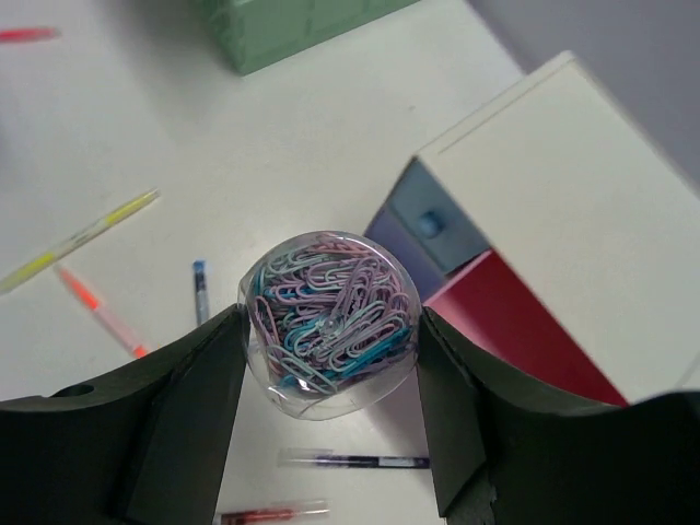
Operator: Is the surface at (334, 223) in excess of 1000 millimeters from the lens? Format: JSON
Robot: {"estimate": false}
Operator: Is the surface at (231, 146) in excess of 310 millimeters from the lens? Format: JSON
Robot: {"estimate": true}
Operator: Is the surface at (412, 471) in excess of 600 millimeters from the lens? Format: JSON
Robot: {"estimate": false}
Operator: Is the surface at (380, 416) in excess of 820 millimeters from the lens? Format: JSON
Robot: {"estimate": false}
